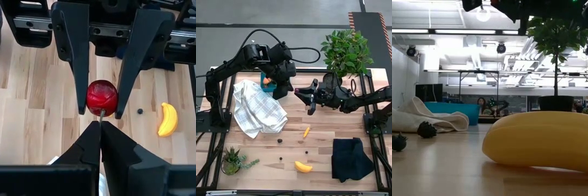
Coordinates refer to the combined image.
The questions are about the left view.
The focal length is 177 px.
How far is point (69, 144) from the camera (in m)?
0.42
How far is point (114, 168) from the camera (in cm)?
7.7
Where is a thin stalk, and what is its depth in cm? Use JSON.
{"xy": [102, 113], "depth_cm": 11.1}
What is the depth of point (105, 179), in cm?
41.0
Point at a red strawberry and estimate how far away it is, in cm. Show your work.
Location: (102, 97)
Endpoints: (86, 105), (116, 105)
Size in the image = 116 − 86 = 30 px
True size ≈ 1.9 cm
Depth = focal length × true size ÷ size in the image = 177 × 1.9 ÷ 30 = 11.2 cm
